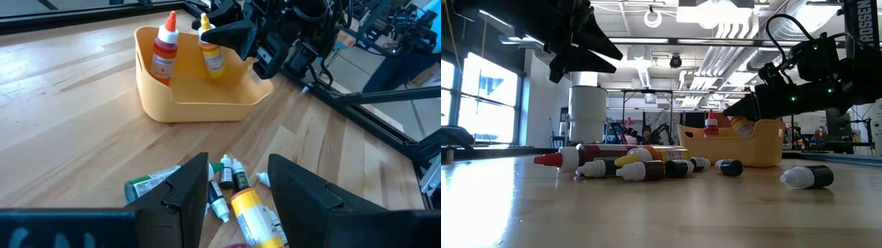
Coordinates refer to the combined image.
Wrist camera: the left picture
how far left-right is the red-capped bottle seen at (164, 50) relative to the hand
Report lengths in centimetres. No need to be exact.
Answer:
9 to the left
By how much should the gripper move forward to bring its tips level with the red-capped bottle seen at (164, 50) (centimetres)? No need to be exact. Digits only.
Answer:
24
